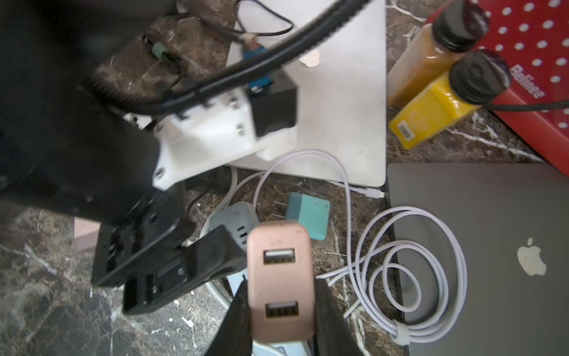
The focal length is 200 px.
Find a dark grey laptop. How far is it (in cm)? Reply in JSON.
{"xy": [502, 205], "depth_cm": 23.7}
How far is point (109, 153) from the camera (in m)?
0.094
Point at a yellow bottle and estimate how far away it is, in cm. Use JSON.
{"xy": [477, 79], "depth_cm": 16.1}
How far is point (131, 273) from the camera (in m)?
0.110
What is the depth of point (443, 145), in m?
0.266
